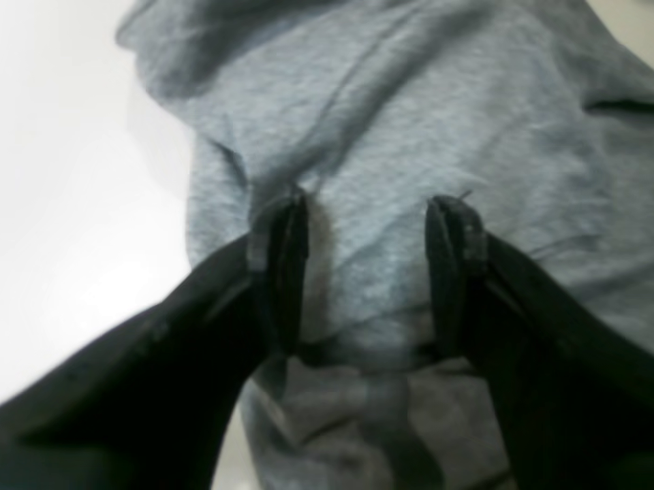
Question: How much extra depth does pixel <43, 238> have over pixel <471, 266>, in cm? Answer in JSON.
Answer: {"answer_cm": 6.6}

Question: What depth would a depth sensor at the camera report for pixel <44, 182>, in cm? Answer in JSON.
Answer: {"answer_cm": 14.7}

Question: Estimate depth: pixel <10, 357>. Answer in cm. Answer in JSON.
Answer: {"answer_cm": 13.3}

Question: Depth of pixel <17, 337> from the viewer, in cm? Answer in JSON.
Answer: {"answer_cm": 13.5}

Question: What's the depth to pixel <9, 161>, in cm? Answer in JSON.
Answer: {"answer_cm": 14.7}

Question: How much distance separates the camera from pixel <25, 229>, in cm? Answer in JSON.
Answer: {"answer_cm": 14.2}

